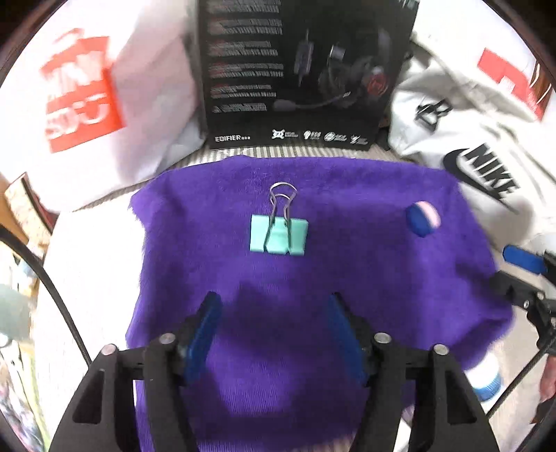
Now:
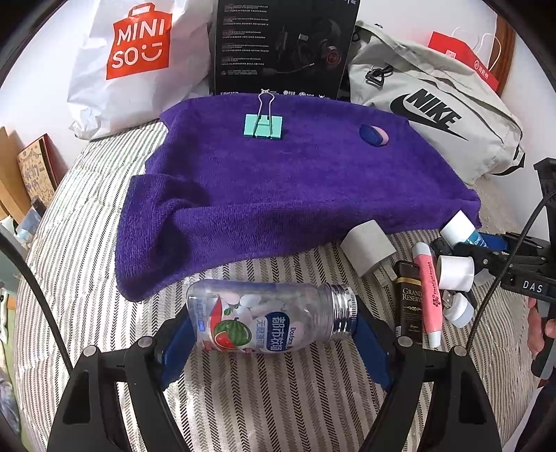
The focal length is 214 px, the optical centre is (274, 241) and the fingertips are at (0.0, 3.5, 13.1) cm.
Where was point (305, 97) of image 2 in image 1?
[336, 151]
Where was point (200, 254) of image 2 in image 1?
out of view
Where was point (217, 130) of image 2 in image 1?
[211, 238]
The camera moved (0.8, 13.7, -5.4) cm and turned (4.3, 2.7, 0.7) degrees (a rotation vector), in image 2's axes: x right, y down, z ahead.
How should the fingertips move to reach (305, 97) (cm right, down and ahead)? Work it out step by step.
Same point in image 1: (336, 151)
Lens distortion: too large to triangulate
Depth by eye ~ 24.2 cm
Right of the camera ~ 4.1 cm
Down from the camera ~ -19.7 cm
From the fingertips = (right, down, depth) - fingertips = (4.1, -19.7, 24.2) - (0.0, 3.5, 13.1) = (4.1, -23.2, 11.1) cm
Between the fingers? no
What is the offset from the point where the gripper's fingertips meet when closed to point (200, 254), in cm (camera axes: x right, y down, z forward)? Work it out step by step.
Same point in image 1: out of view, so can't triangulate
Depth by eye ~ 12.8 cm
Right of the camera ~ -4.7 cm
Down from the camera ~ 0.8 cm
From the fingertips = (right, down, depth) - fingertips = (-4.7, 0.8, 12.8) - (0.0, 3.5, 13.1) = (-4.7, -2.7, -0.3) cm
Between the fingers? no
